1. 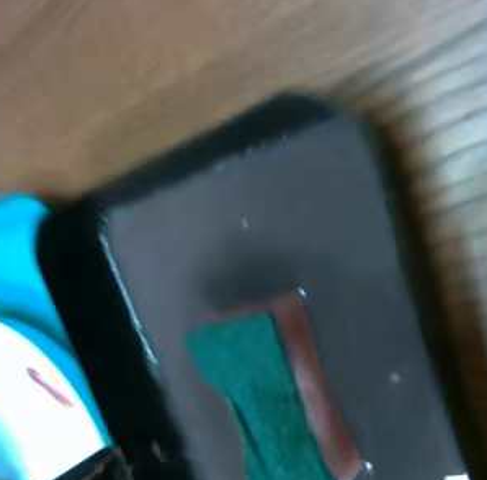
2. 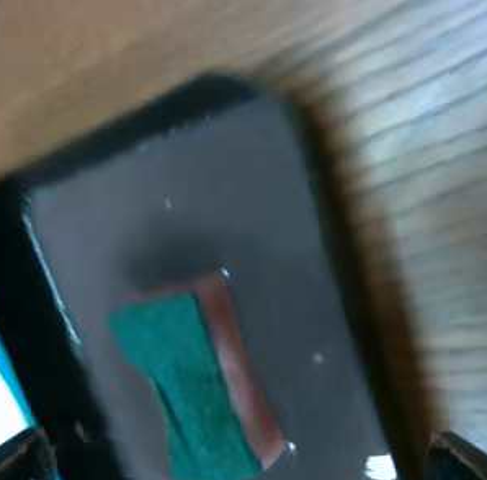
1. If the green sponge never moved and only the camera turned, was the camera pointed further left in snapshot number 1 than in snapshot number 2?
Yes
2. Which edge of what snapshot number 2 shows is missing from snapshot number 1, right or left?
Right
